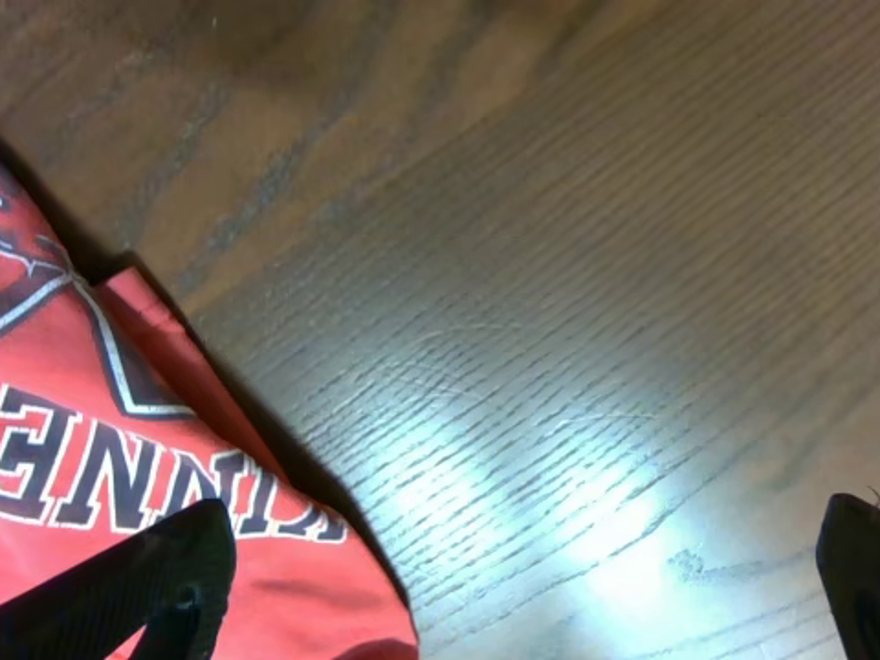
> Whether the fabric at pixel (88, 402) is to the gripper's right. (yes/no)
No.
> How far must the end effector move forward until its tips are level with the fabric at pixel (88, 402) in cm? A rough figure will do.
Approximately 8 centimetres.
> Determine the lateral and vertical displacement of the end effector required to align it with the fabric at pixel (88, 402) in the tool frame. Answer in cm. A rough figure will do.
13 centimetres left; 2 centimetres down.
